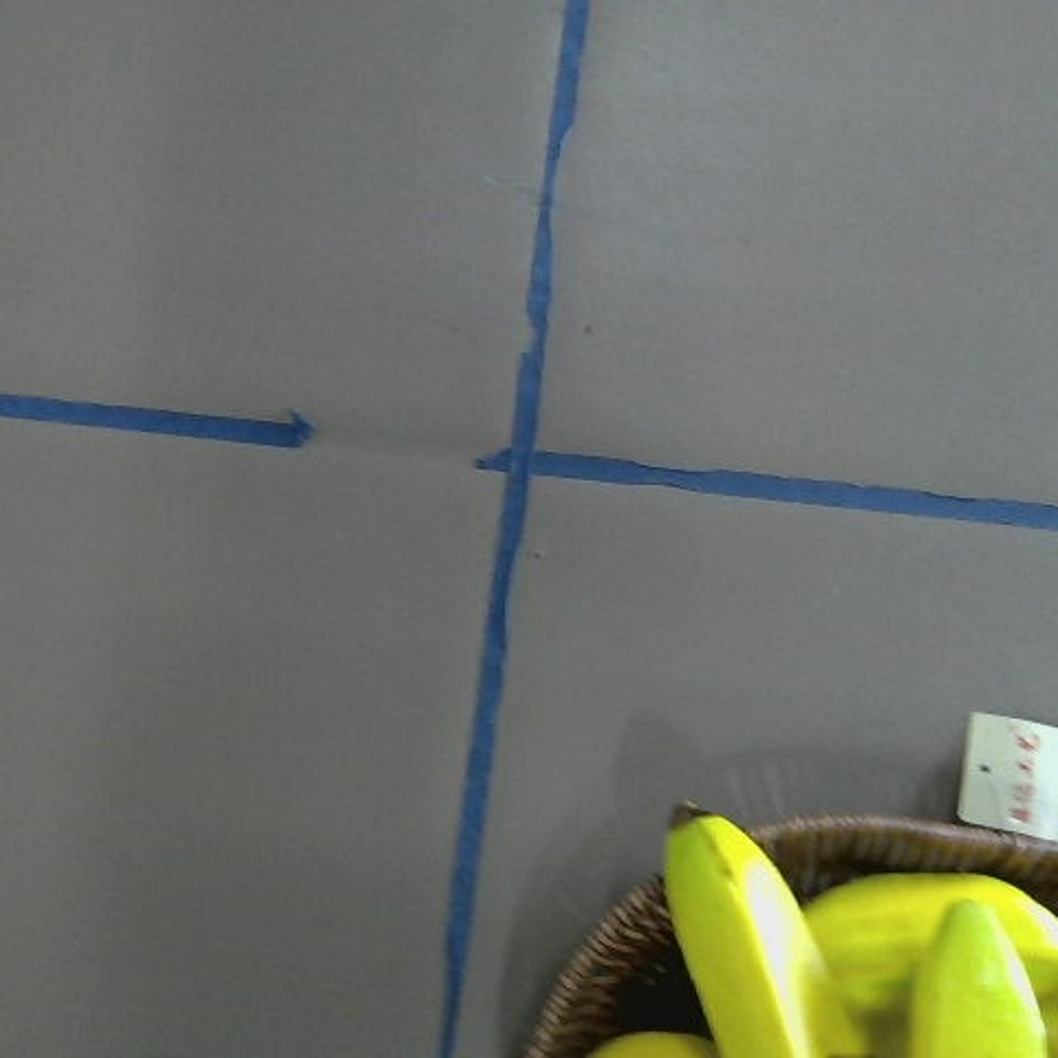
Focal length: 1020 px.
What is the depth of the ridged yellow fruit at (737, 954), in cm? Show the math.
Physical size ≈ 4.0 cm
Edges: (692, 977), (806, 919)
Size in pixels = sqrt((806 - 692)^2 + (977 - 919)^2) = 128 px
Depth = focal length * physical size / size in pixels = 1020 * 4.0 / 128 = 31.9 cm
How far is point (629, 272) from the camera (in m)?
0.419
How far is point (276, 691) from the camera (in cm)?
40.9
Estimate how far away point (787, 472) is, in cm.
40.6
